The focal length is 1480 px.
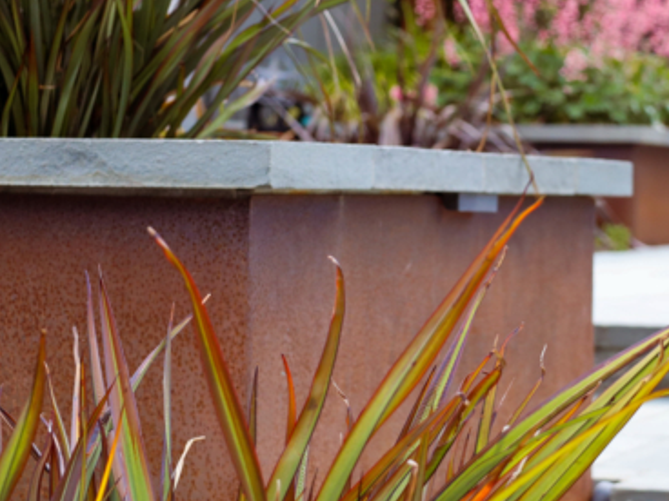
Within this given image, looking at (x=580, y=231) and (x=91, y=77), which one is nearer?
(x=91, y=77)

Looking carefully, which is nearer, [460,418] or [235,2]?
[460,418]

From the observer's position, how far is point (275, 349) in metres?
1.72

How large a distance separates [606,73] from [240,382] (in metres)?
5.48

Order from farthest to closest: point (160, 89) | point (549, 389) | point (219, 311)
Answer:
point (549, 389) > point (160, 89) > point (219, 311)

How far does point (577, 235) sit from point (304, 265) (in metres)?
0.93

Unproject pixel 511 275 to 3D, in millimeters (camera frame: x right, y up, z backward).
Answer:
(277, -39, -2301)

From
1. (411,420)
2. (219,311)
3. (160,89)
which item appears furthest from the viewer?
(160,89)

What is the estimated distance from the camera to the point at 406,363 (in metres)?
1.24

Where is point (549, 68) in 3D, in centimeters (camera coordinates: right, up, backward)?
(101, 86, -687)

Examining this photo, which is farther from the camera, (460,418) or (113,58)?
(113,58)

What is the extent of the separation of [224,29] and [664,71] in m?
5.77

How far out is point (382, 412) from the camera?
1195 mm

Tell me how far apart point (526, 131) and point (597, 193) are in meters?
4.13

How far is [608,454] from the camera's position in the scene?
288cm

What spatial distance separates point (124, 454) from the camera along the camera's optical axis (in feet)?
4.06

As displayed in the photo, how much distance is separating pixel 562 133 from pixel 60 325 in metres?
5.09

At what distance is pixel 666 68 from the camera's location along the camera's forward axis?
7.54 m

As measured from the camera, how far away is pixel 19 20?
1814 millimetres

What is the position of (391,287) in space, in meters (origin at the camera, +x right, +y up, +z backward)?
(0.08, -0.05, -2.01)

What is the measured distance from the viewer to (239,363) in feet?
5.49

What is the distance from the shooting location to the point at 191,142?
5.33 feet

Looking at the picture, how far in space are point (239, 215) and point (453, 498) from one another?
539mm
